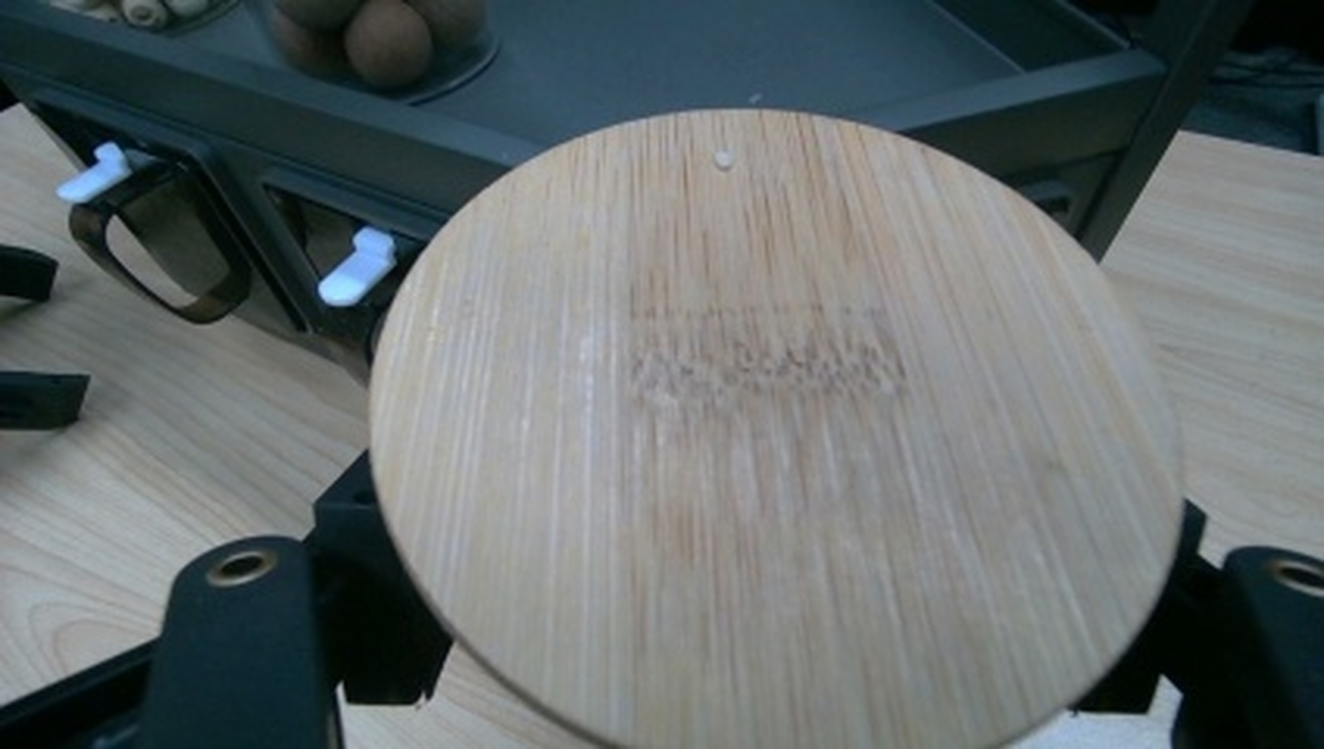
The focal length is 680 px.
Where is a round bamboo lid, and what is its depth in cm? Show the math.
Pixel: (772, 435)
Edge pixels: (373, 429), (1178, 429)
Size in pixels = 1178 - 373 = 805 px
Real size ~ 8.1 cm
Depth = focal length * real size / size in pixels = 680 * 8.1 / 805 = 6.8 cm
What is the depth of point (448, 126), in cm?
14.4
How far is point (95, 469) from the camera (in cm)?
26.5
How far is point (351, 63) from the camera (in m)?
0.18
